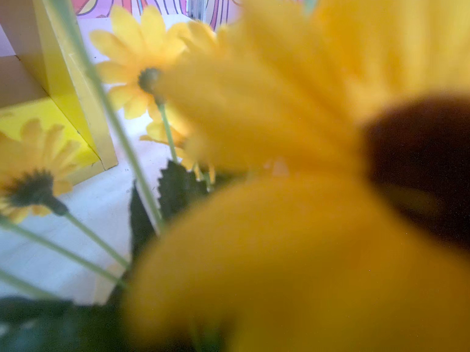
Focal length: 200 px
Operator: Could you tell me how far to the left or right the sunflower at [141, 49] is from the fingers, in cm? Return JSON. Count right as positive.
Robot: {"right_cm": -5.1}
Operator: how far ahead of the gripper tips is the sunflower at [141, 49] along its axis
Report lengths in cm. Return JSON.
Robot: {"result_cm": 6.3}
